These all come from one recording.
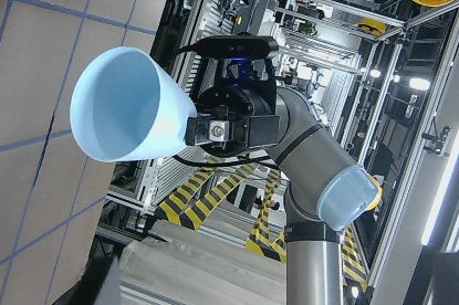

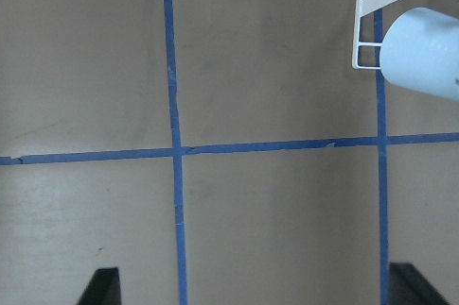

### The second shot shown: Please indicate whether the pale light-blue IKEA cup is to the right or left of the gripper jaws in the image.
right

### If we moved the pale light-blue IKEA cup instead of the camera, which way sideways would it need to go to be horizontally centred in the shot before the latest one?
right

